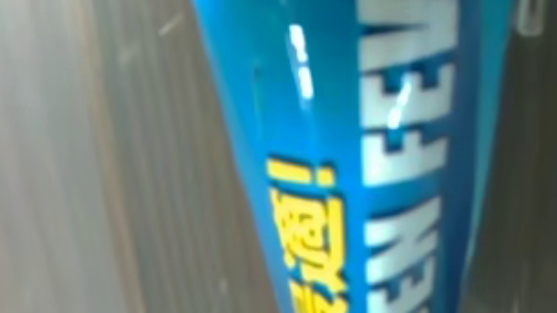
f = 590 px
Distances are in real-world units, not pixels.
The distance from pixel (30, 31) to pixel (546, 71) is 127 mm.
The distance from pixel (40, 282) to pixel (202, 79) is 74 mm.
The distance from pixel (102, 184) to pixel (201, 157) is 26 mm.
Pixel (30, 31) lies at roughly 144 mm from the camera.
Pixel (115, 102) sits 151 mm from the camera.
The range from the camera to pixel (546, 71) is 145 mm.
